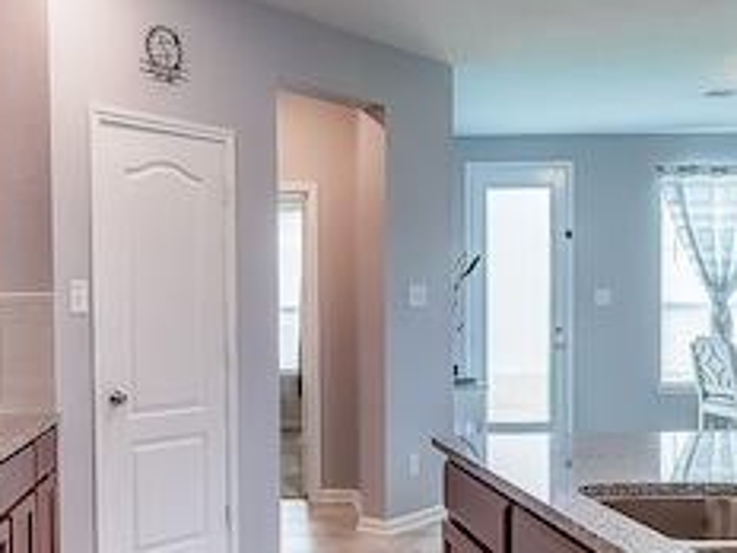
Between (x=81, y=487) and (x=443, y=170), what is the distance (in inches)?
114

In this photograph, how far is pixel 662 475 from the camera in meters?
2.17

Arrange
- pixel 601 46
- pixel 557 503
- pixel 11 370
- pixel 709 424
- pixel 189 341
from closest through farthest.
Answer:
pixel 557 503 < pixel 11 370 < pixel 189 341 < pixel 601 46 < pixel 709 424

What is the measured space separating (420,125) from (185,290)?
6.74 ft

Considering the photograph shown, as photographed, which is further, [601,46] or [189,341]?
[601,46]

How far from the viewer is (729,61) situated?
19.3 ft

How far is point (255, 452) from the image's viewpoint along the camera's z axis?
4122 millimetres

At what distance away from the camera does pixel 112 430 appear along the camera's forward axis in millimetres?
3415

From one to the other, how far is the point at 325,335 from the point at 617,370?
10.6ft

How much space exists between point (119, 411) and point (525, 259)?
509 cm

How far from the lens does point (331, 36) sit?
4689 mm

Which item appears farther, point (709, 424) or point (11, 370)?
point (709, 424)

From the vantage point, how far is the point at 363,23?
4.67 m

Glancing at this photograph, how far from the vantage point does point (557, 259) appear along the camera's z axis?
315 inches

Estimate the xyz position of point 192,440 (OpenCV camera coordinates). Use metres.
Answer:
(-0.74, 0.68, 3.77)

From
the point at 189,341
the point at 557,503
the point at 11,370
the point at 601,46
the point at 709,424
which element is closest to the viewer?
the point at 557,503

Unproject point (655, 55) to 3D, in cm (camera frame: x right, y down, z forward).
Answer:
(156, -123, 567)

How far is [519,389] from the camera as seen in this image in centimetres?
792

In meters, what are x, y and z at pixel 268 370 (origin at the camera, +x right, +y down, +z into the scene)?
(-0.47, 0.43, 4.19)

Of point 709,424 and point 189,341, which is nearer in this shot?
point 189,341

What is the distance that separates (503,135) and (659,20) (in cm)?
315

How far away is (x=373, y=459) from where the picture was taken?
201 inches

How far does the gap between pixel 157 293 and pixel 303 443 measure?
8.03ft
